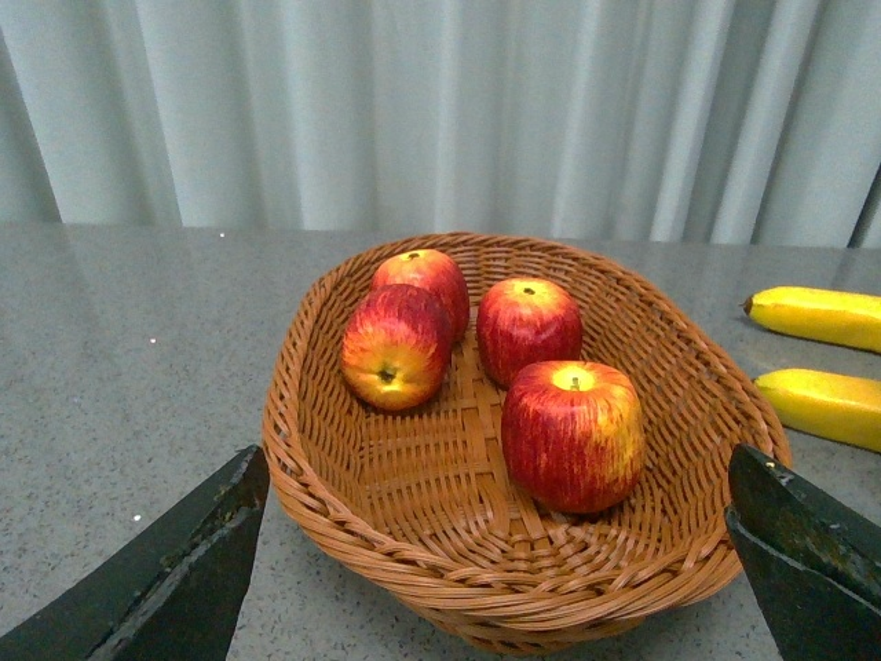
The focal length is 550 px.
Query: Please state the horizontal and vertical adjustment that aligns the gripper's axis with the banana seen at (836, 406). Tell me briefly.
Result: Go 23.4 cm to the right and 13.3 cm down.
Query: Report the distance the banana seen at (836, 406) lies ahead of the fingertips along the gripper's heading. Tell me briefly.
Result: 18.9 cm along the approach axis.
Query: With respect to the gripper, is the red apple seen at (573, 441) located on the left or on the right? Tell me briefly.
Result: Going by the photo, right.
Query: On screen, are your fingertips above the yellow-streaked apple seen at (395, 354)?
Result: No.
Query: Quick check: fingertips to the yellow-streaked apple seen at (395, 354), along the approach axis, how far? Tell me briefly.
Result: Estimated 18.5 cm.
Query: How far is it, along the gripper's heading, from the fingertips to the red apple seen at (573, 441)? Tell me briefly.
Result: 10.5 cm ahead.
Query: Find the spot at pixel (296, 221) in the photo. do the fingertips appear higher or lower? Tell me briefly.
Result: The fingertips are lower in the photo.
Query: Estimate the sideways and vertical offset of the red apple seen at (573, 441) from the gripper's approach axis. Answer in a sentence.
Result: It's 4.9 cm to the right and 8.7 cm down in the gripper's frame.
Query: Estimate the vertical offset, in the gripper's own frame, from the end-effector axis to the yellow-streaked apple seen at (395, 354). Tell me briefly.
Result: It's 9.2 cm down in the gripper's frame.
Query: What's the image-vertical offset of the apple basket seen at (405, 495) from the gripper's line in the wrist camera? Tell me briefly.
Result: It's 13.8 cm down.
